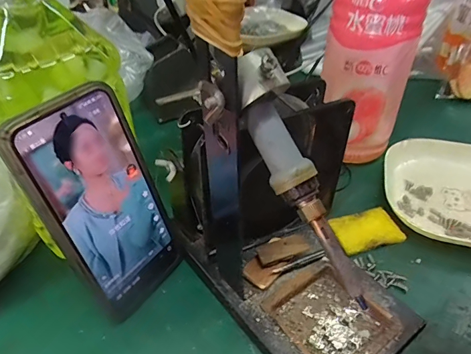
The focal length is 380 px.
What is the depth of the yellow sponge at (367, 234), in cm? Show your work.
Edges: (328, 220), (406, 238)
True size across the line of sight ≈ 7.1 cm
Size in pixels = √((406 - 328)² + (238 - 220)²) = 80 px
Depth = focal length × true size / size in pixels = 380 × 7.1 / 80 = 33.7 cm
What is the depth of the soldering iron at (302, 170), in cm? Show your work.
Edges: (267, 48), (361, 307)
True size across the line of sight ≈ 13.7 cm
Size in pixels = √((361 - 267)² + (307 - 48)²) = 276 px
Depth = focal length × true size / size in pixels = 380 × 13.7 / 276 = 18.9 cm
